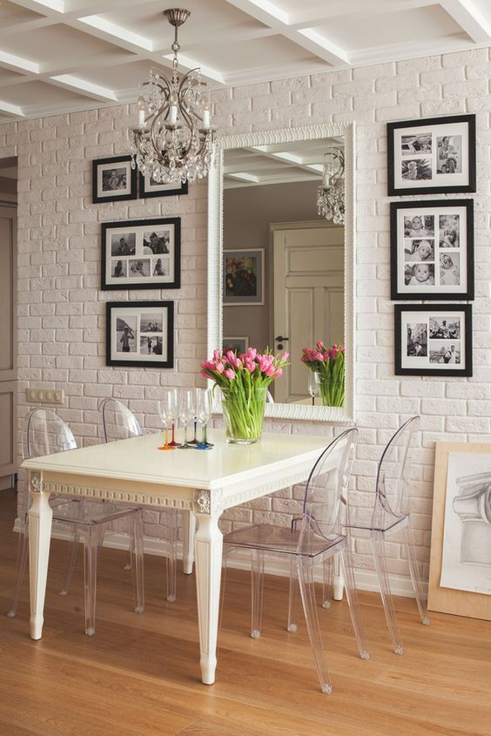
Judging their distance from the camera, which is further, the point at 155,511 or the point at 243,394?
the point at 155,511

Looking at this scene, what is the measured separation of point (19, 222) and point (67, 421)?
127 cm

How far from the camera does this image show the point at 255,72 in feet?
14.2

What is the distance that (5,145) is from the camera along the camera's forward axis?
17.4 feet

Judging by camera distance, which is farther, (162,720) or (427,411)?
(427,411)

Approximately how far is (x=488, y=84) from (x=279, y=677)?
106 inches

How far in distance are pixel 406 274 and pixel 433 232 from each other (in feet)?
0.77

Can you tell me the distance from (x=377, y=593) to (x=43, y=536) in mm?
1682

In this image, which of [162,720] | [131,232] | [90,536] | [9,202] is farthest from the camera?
[9,202]

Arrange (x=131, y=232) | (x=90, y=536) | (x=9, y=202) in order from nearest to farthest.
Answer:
(x=90, y=536) → (x=131, y=232) → (x=9, y=202)

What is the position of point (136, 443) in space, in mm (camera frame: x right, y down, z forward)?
(-505, 350, 3926)

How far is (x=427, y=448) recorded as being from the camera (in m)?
4.03

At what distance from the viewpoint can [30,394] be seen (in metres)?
5.25

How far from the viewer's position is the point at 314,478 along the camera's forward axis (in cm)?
311

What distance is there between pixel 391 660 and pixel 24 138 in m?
3.73

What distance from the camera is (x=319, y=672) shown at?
119 inches

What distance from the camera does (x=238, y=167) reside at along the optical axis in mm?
4469

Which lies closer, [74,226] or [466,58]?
[466,58]

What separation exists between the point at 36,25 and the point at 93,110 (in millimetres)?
1289

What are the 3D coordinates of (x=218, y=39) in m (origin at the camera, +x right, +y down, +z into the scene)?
(-0.12, -1.47, 3.82)

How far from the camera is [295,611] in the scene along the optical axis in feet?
12.3

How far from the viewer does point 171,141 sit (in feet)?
11.0

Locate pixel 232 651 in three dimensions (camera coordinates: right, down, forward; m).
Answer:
(-0.05, 1.12, 3.36)
